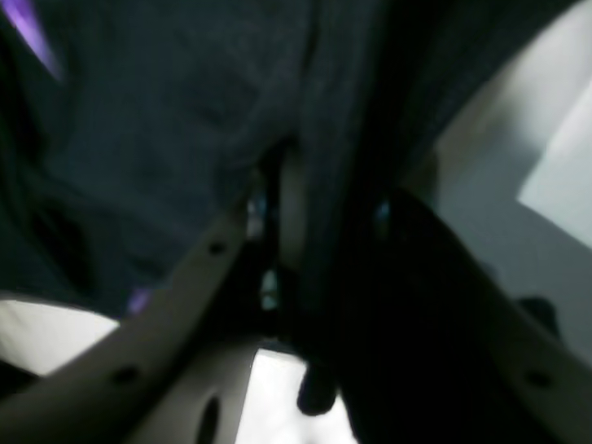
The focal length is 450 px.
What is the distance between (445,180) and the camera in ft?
0.396

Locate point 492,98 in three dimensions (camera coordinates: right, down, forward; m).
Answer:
(0.049, -0.031, 0.108)

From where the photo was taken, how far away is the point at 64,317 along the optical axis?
303 mm

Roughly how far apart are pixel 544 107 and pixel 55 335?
337 mm

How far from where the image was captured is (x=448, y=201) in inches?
4.77

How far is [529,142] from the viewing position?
4.32 inches

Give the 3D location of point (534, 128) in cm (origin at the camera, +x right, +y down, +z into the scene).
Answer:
(6.1, -2.4, 10.8)

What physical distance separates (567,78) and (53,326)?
0.343 meters

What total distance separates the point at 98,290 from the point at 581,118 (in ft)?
0.794

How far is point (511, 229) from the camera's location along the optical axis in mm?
118

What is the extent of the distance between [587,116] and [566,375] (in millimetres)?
74

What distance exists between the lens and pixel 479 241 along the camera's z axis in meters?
0.120

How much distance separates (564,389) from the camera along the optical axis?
0.051 meters

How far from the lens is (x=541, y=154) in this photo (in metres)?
0.109

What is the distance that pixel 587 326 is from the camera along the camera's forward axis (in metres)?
0.114

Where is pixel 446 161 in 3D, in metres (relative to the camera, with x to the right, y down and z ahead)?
(0.042, -0.017, 0.120)

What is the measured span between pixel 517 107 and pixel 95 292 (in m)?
0.232
